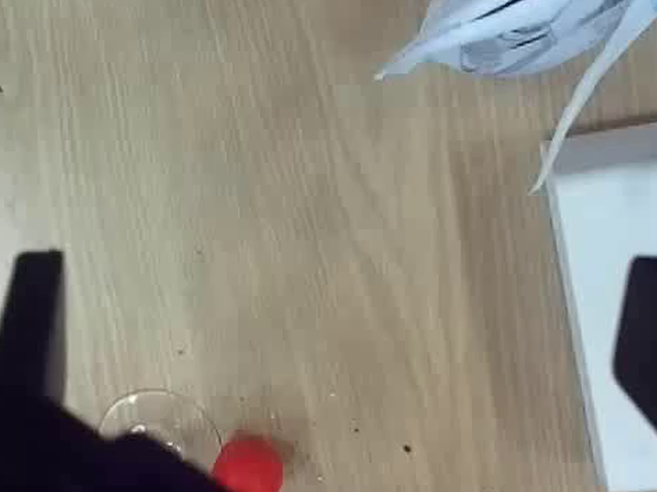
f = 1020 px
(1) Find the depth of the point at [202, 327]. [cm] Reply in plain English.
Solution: The point at [202, 327] is at a depth of 61.6 centimetres.
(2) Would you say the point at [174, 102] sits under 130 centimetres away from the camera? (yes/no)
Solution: yes
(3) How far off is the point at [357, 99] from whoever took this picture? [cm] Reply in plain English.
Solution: The image puts the point at [357, 99] at a depth of 57.3 centimetres.
